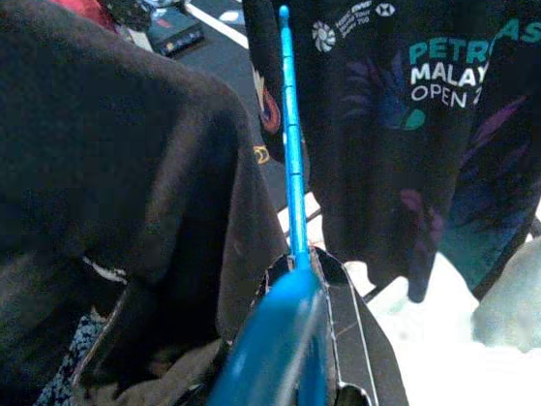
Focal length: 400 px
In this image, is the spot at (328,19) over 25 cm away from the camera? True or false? true
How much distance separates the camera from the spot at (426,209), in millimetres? 508 mm from the camera.
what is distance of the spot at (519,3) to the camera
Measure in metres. Roughly 0.333 m.
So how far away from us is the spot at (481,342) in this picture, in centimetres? It's about 73.1 cm away.
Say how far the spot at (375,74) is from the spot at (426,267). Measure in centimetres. The distance is about 31.2 cm.
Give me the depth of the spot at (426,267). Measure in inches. Looks like 22.9 in.
